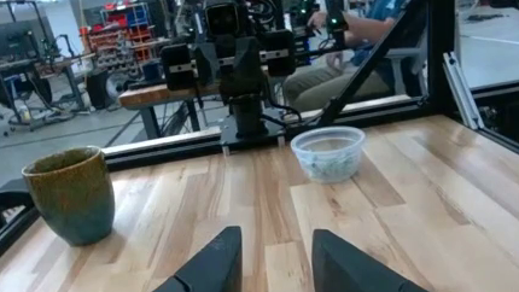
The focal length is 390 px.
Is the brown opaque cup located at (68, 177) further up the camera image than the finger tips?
yes
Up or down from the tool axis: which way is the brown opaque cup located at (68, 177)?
down
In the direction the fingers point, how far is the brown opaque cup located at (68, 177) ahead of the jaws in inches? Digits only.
13.9
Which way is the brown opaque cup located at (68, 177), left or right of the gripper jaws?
left
